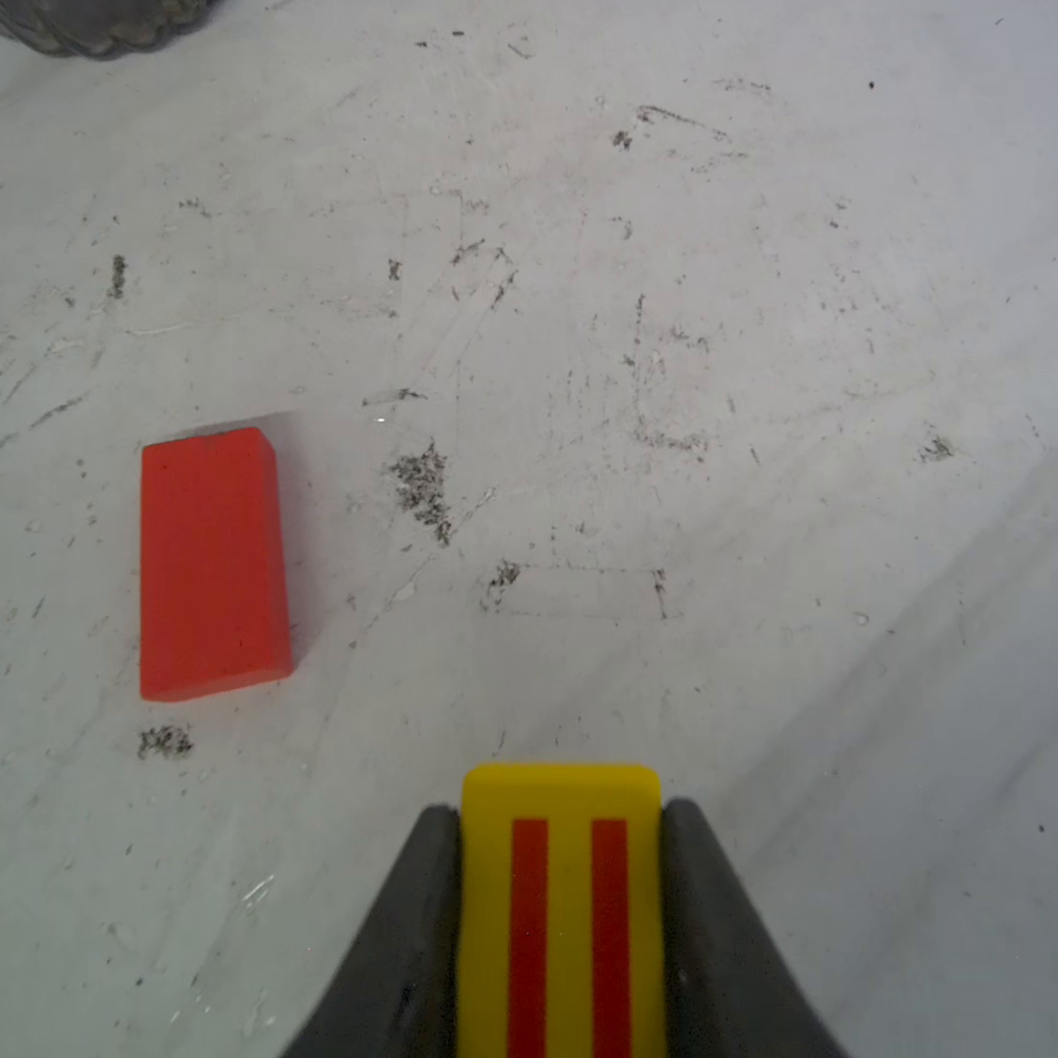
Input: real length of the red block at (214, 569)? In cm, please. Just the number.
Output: 6.0
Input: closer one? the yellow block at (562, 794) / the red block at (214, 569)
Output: yellow block
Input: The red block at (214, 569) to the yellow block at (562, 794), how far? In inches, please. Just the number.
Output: 4.2
